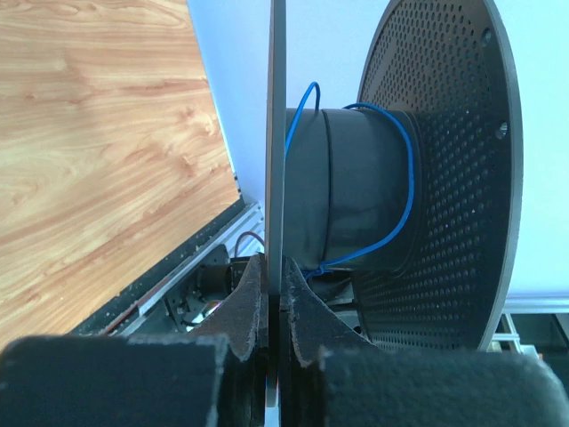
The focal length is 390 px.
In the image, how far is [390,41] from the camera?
198 millimetres

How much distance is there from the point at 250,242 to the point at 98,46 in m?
0.487

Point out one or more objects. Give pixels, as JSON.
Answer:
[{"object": "thin blue cable", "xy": [411, 169]}]

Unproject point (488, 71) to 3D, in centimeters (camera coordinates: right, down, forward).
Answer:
(6.3, -4.4, 11.9)

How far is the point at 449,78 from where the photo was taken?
0.141 metres

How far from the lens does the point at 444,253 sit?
14.0 cm

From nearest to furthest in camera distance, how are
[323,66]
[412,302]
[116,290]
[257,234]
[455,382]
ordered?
[455,382] → [412,302] → [116,290] → [323,66] → [257,234]

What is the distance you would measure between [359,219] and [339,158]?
2.7cm

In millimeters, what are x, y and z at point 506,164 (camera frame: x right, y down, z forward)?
(63, -14, 110)

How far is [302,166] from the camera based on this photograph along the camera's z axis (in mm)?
162

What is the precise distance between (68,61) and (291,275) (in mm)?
494

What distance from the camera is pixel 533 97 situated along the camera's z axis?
0.677 m

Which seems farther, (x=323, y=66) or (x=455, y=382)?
(x=323, y=66)

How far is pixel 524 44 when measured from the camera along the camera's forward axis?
0.652 meters

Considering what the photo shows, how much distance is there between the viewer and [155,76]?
2.064 feet

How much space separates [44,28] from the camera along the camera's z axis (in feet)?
1.468

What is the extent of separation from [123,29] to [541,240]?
0.845m

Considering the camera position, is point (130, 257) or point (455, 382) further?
point (130, 257)
